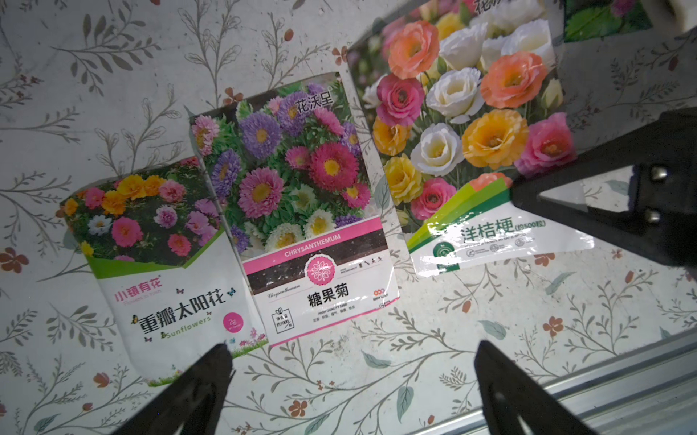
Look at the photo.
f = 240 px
Right now, the mixed-bloom packet seen at column 143, row 221 is 18 centimetres from the gripper tips.
To be level with the yellow flower seen at column 494, row 138, the gripper must still advance 10 centimetres.
In the wrist camera image, the vertical offset of the yellow flower seen at column 494, row 138 from the gripper's pointing line is 6 centimetres up.
